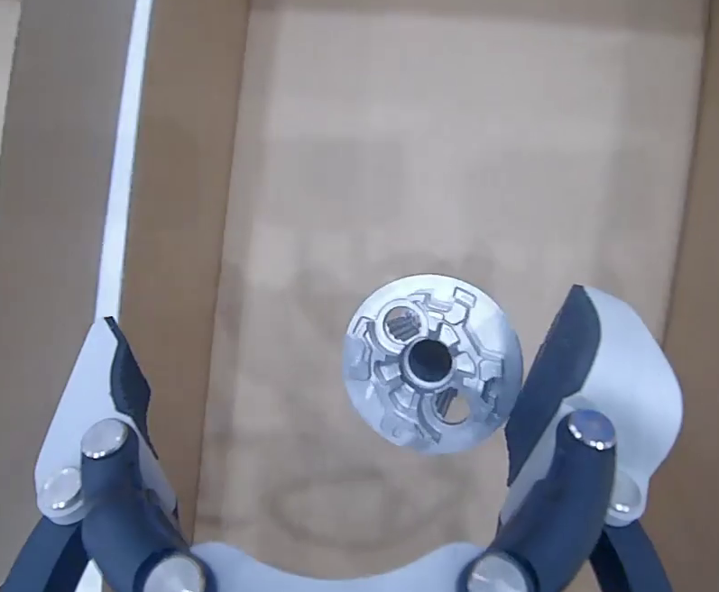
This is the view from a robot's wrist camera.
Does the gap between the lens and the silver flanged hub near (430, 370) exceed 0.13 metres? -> no
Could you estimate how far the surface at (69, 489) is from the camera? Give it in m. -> 0.079 metres
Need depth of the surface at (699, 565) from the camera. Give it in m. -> 0.142 metres
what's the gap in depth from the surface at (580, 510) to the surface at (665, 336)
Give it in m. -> 0.108 metres
